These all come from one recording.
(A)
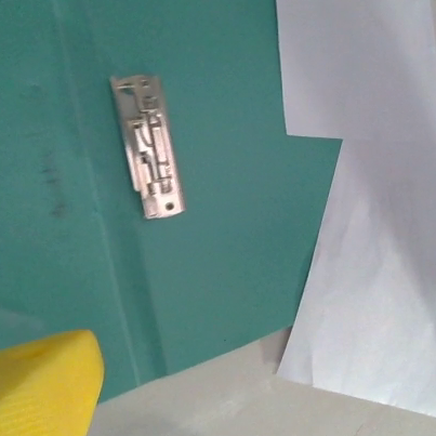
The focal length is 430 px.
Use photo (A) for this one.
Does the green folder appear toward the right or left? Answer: Left.
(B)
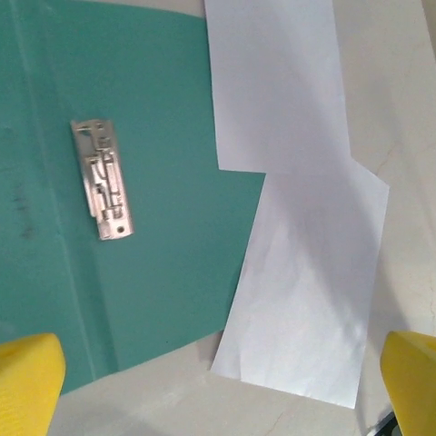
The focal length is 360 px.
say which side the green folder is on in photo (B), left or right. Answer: Left.
